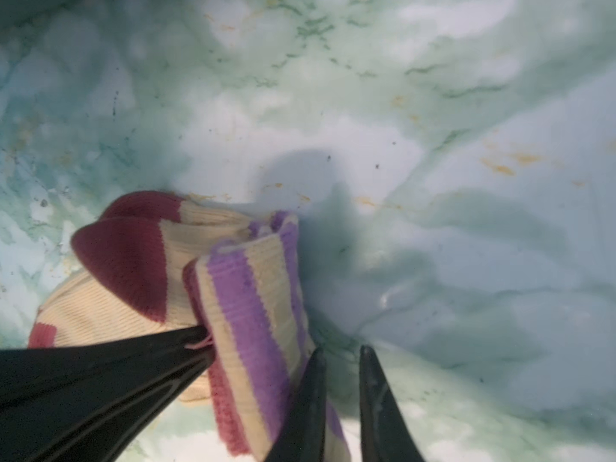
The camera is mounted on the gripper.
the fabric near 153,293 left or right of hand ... left
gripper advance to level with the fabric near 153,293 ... 1.6 in
